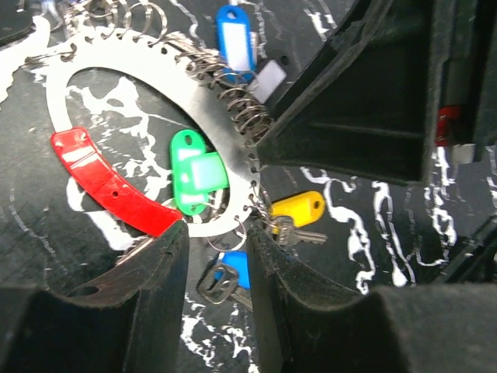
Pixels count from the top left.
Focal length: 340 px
With a horizontal ruler's zero at the left edge of the photo, which has the larger reading, the green-tagged key @ (203, 178) or the shiny silver key @ (8, 57)?
=> the green-tagged key
Which direction, left or right, would the shiny silver key @ (8, 57) need to go to end up on the other side of the green-tagged key @ (203, 178) as seen by the camera?
=> right
